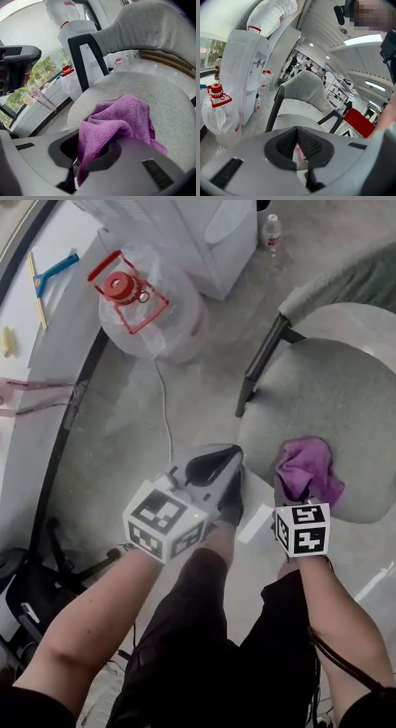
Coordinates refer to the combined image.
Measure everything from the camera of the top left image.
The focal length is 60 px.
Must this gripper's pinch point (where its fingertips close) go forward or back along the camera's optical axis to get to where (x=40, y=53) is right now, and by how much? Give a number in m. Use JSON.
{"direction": "back", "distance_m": 0.037}

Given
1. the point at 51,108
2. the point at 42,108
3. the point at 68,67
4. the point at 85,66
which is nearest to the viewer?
the point at 68,67

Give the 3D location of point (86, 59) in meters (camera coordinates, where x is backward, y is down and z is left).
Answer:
(-0.453, -0.343, 0.092)

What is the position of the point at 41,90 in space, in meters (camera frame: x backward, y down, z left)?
(-0.621, -0.115, 0.833)

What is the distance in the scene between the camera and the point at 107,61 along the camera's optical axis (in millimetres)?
918

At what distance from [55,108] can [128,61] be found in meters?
1.782

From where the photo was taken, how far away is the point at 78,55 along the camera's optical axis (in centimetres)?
16.8

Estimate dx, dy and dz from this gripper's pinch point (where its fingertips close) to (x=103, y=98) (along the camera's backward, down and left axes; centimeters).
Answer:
(-7.0, -5.5, -4.3)

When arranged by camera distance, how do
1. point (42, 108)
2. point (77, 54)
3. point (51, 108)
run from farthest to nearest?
point (51, 108) → point (42, 108) → point (77, 54)

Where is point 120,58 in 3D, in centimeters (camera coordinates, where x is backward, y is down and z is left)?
(-103.5, -78.8, -48.3)

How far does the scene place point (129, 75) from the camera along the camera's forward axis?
0.229 metres

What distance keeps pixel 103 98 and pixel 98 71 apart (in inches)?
20.84

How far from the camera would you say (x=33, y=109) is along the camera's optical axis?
0.472 metres

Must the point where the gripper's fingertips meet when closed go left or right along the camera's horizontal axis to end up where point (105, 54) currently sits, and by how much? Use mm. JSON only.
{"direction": "right", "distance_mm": 68}

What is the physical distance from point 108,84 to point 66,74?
355 millimetres

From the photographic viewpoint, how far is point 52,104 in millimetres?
671

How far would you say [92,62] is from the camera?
498 millimetres

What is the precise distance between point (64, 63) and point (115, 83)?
1204 mm

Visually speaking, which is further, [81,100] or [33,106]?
[33,106]

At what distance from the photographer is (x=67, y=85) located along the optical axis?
0.432 meters

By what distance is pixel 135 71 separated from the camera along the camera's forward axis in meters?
1.057

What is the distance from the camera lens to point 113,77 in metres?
0.245

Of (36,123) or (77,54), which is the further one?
(36,123)

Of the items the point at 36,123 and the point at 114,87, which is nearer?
the point at 114,87

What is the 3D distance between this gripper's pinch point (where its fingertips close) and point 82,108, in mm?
67

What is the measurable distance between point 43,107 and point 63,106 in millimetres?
314

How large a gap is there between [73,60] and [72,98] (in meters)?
0.459
